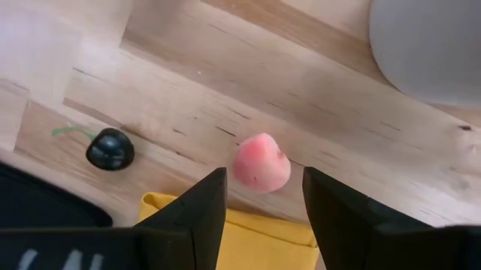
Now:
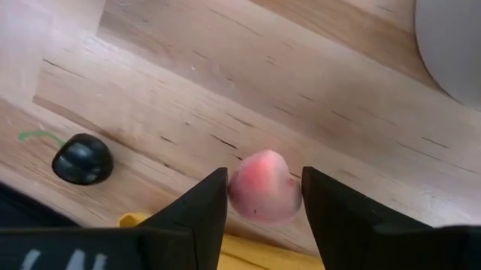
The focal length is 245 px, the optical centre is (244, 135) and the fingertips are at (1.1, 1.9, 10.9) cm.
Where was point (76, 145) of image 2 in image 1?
[105, 137]
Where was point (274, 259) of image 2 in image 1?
[269, 225]
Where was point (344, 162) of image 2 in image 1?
[323, 144]
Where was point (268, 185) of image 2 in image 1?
[265, 160]
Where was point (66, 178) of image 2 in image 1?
[97, 164]
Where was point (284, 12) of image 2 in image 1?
[270, 27]
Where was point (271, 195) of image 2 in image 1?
[268, 167]
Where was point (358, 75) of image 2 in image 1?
[329, 75]
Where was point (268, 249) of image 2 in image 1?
[264, 218]
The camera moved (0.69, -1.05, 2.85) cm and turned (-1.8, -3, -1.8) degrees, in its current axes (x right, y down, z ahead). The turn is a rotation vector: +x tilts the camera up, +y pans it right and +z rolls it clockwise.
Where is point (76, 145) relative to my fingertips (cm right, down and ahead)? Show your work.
Match in image 1: (105, 137)
Lens distortion: small
Without the rotation = (105, 137) rotated by (1.8, 3, 1.8) degrees = (122, 125)
Disparity in x = 122 − 76 = 46 px
Pixels from centre = 122 − 244 = -122 px
Depth = (focal length × move right − pixels from centre × move ahead) ÷ disparity = (245 × 0.69 − (-122) × 2.85) ÷ 46 = (169.05 − (-347.7)) ÷ 46 = 516.75 ÷ 46 = 11.2 cm
Right of the camera = (x − centre x) × depth ÷ focal length = (76 − 244) × 11.2 ÷ 245 = -7.7 cm
Down from the camera = (y − centre y) × depth ÷ focal length = (145 − 135) × 11.2 ÷ 245 = 0.5 cm
Offset = (right, down, depth) − fingertips = (-7.7, 0.5, 11.2) − (1.1, 1.9, 10.9) = (-8.8, -1.4, 0.3) cm
Between the fingers? no
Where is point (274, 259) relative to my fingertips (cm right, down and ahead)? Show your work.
Match in image 1: (269, 225)
Lens distortion: small
Without the rotation = (269, 225) rotated by (1.8, 3, 1.8) degrees = (279, 218)
Disparity in y = 218 − 259 = -41 px
Pixels from centre = 218 − 135 = 83 px
Depth = (focal length × move down − pixels from centre × move ahead) ÷ disparity = (245 × (-1.05) − 83 × 2.85) ÷ (-41) = (-257.25 − 236.55) ÷ (-41) = -493.8 ÷ (-41) = 12.0 cm
Right of the camera = (x − centre x) × depth ÷ focal length = (274 − 244) × 12.0 ÷ 245 = 1.5 cm
Down from the camera = (y − centre y) × depth ÷ focal length = (259 − 135) × 12.0 ÷ 245 = 6.1 cm
Offset = (right, down, depth) − fingertips = (1.5, 6.1, 12.0) − (1.1, 1.9, 10.9) = (0.4, 4.2, 1.1) cm
Between the fingers? no
